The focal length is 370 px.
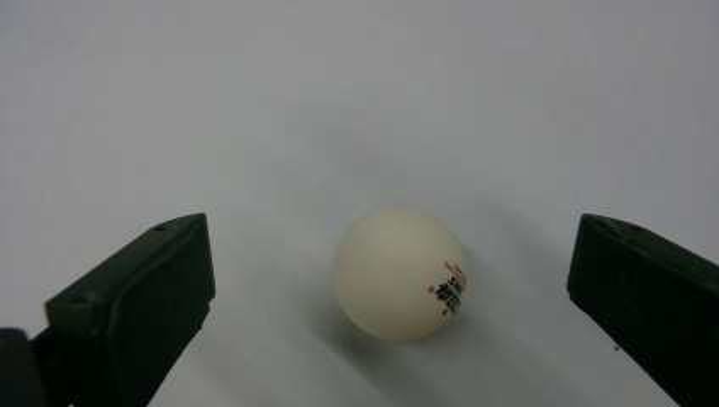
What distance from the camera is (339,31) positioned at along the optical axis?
0.612ft

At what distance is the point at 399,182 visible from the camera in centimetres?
14.7

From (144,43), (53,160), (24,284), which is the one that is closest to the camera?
(24,284)

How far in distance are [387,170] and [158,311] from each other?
101 mm

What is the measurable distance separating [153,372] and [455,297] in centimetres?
7.1

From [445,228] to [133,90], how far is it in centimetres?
15.5

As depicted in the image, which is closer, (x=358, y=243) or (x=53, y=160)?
(x=358, y=243)

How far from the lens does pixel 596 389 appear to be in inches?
4.47

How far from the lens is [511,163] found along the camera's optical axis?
0.151m

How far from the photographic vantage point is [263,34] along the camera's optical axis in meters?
0.186

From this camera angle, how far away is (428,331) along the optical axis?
98 mm

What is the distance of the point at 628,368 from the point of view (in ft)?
0.381

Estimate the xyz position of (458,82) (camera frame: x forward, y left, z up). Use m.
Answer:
(0.170, -0.046, 0.056)

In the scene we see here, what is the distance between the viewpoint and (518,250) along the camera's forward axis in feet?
0.439

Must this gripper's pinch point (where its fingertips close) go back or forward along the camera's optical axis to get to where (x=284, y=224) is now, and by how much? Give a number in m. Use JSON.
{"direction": "forward", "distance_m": 0.026}

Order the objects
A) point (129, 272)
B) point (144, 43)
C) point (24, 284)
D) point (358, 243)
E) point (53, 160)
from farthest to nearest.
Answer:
point (144, 43) → point (53, 160) → point (24, 284) → point (358, 243) → point (129, 272)

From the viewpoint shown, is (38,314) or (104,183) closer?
(38,314)

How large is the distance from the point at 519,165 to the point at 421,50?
0.247 ft

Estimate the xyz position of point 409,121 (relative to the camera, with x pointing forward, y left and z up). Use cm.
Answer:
(16.0, -2.2, 3.6)

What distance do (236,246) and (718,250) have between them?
17.5 centimetres

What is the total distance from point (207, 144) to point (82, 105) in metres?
0.065

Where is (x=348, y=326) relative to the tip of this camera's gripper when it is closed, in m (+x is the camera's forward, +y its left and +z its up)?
(0.010, 0.012, -0.034)

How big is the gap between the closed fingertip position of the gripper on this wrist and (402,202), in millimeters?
32

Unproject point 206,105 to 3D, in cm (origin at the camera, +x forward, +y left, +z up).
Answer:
(16.5, 6.9, 4.4)

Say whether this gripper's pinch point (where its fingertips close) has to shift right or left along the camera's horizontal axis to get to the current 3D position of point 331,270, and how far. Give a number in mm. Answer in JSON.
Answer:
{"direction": "left", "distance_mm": 19}

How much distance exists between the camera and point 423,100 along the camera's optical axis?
6.52 inches

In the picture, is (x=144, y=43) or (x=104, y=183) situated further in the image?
(x=144, y=43)
